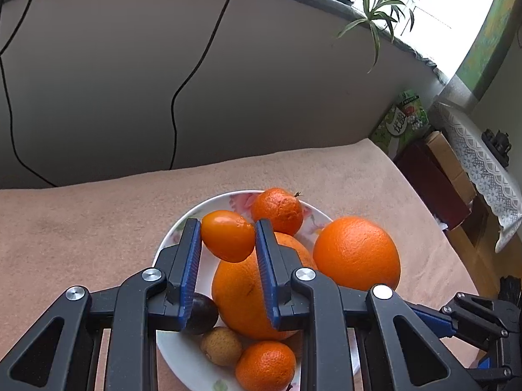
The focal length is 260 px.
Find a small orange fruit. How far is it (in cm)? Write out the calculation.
Location: (227, 233)
Edges: (228, 210), (228, 261)
Size in pixels = 261 - 210 = 51 px
True size: about 2.4 cm
Distance from the camera = focal length * true size / size in pixels = 260 * 2.4 / 51 = 12.2 cm
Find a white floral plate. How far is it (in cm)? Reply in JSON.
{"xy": [209, 378], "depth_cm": 11.0}
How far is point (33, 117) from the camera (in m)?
0.255
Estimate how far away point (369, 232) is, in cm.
15.2
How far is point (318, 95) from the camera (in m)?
0.492
